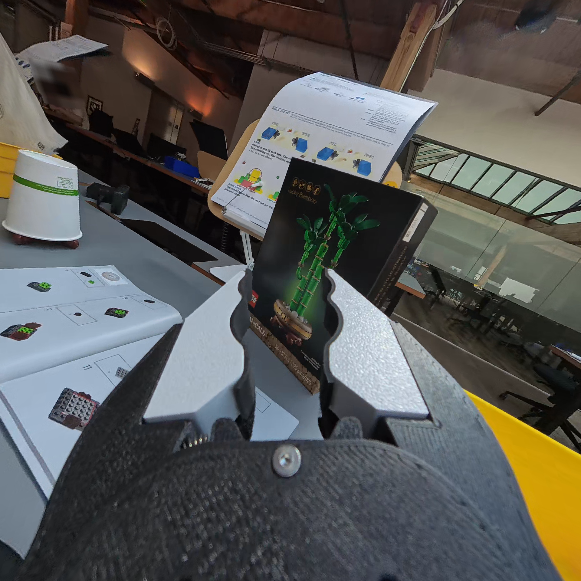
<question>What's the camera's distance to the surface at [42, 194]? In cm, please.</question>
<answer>34.8 centimetres</answer>
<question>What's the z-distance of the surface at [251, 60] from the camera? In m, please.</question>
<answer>4.412 metres</answer>
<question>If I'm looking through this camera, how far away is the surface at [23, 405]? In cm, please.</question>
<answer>18.3 centimetres</answer>
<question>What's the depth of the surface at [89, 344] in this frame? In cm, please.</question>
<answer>24.4 centimetres</answer>
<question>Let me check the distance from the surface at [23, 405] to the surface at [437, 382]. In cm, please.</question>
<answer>27.4 centimetres</answer>
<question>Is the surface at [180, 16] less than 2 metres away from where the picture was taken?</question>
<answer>no</answer>
